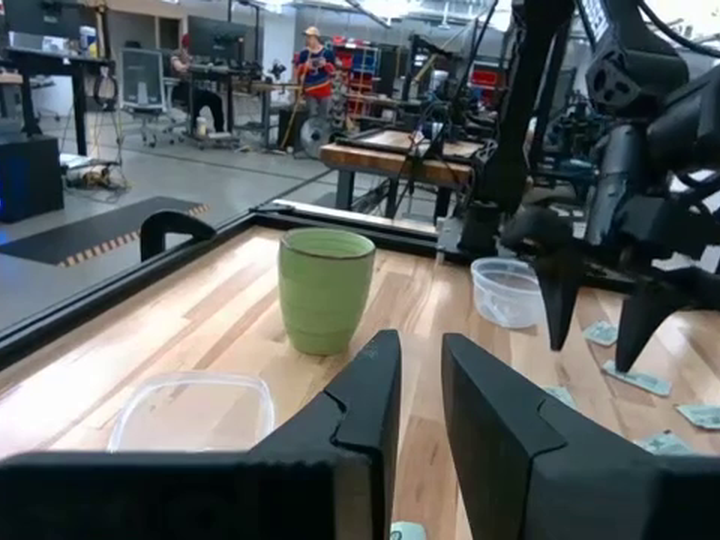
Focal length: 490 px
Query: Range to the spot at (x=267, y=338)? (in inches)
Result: The camera is 20.2 inches from the spot at (x=267, y=338).
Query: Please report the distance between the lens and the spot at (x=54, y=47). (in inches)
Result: It's roughly 140.2 inches from the lens.
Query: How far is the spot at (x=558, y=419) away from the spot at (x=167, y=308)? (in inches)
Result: The distance is about 21.5 inches.
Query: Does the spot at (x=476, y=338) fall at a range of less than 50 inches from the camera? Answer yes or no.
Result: Yes.
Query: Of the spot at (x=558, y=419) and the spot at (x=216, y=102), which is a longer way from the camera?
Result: the spot at (x=216, y=102)
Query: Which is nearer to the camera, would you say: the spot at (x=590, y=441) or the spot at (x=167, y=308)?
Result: The spot at (x=590, y=441), it seems.
